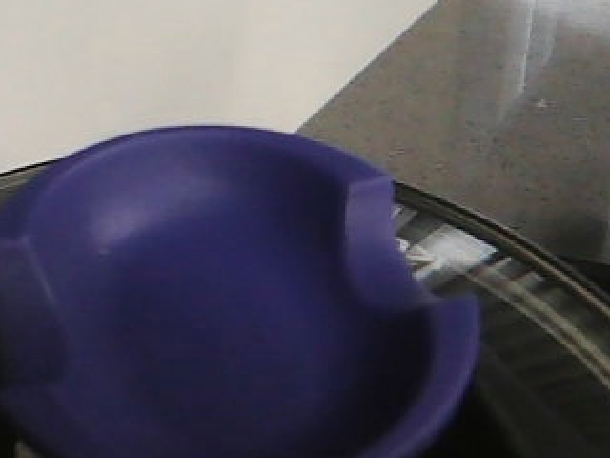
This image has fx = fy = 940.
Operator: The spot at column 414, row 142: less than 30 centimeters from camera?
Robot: no
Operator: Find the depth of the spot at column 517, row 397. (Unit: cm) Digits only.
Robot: 9.4
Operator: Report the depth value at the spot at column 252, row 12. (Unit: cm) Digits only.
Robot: 54.8
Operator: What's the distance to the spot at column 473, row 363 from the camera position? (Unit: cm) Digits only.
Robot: 9.8
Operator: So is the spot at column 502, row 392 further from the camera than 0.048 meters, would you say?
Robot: yes
